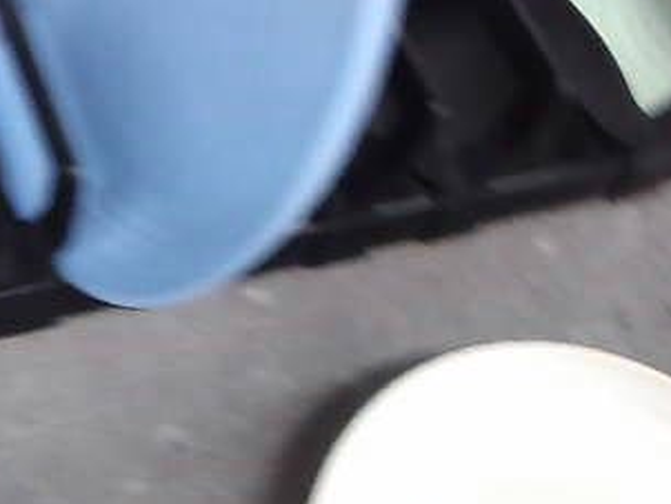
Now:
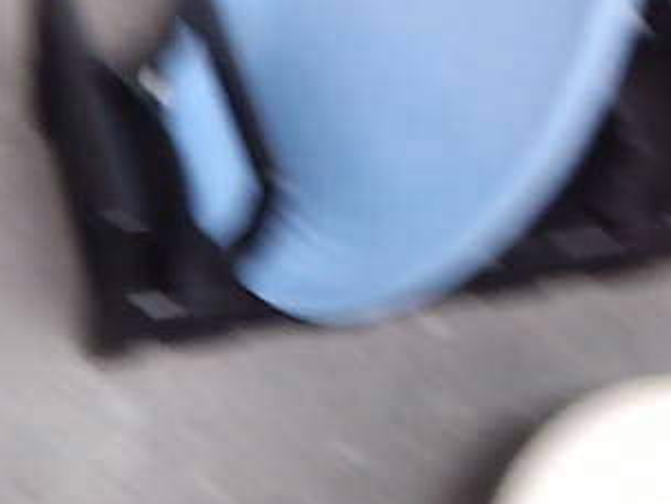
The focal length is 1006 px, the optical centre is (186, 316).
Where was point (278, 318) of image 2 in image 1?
[100, 305]
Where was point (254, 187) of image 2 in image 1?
[58, 179]
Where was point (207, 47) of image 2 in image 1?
[4, 29]
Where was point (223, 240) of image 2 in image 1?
[36, 224]
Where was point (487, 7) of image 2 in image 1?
out of view
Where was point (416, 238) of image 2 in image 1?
[217, 220]
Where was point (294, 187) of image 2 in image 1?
[101, 173]
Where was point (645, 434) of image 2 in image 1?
[462, 396]
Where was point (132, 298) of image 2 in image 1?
out of view
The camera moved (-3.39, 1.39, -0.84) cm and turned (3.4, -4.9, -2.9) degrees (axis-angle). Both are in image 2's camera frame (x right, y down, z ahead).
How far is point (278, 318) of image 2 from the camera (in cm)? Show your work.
Match in image 1: (100, 305)
Lens distortion: small
Without the rotation = (100, 305) rotated by (-3.4, 4.9, 2.9) degrees = (185, 363)
Disparity in x = 185 - 278 = -93 px
Pixels from centre = 185 - 186 = -1 px
Depth = (focal length * move right - pixels from centre * move ahead) / disparity = (1006 * (-3.39) - (-1) * (-0.84)) / (-93) = (-3410.34 - 0.84) / (-93) = -3411.18 / (-93) = 36.7 cm
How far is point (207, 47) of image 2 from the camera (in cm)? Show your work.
Match in image 1: (4, 29)
Lens distortion: small
Without the rotation = (4, 29) rotated by (-3.4, 4.9, 2.9) degrees = (107, 89)
Disparity in x = 107 - 207 = -100 px
Pixels from centre = 107 - 186 = -79 px
Depth = (focal length * move right - pixels from centre * move ahead) / disparity = (1006 * (-3.39) - (-79) * (-0.84)) / (-100) = (-3410.34 - 66.36) / (-100) = -3476.7 / (-100) = 34.8 cm
